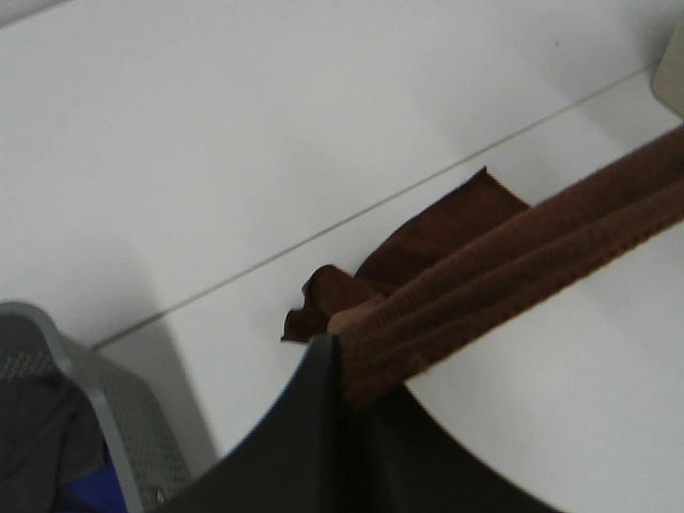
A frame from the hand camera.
(1) Could you estimate how far the surface at column 662, row 258 is from the camera?
(1) 44.0 inches
(2) 22.0 inches
Solution: (2)
(2) Estimate the true distance between the surface at column 315, row 464 and the surface at column 662, row 258.
(1) 6.3 inches
(2) 12.2 inches
(3) 23.4 inches
(4) 45.1 inches
Solution: (3)
(3) Q: distance between the surface at column 177, row 253 and the surface at column 550, row 165?
(1) 10.6 inches
(2) 51.6 inches
(3) 17.9 inches
(4) 30.4 inches
Solution: (3)
(4) Does the camera see the surface at column 315, row 464 from a shorter distance than the surface at column 177, row 253?
(1) No
(2) Yes
Solution: (2)
(5) what depth is the surface at column 76, row 176 at
(1) 52.6 inches
(2) 27.6 inches
(3) 190.9 inches
(4) 100.2 inches
Solution: (2)
(6) Which is more close to camera, the surface at column 263, row 389 or the surface at column 550, row 165?
(1) the surface at column 550, row 165
(2) the surface at column 263, row 389
Solution: (2)
(7) Less than 8 inches from the camera: is that where the surface at column 93, row 417 is?
(1) No
(2) Yes
Solution: (1)
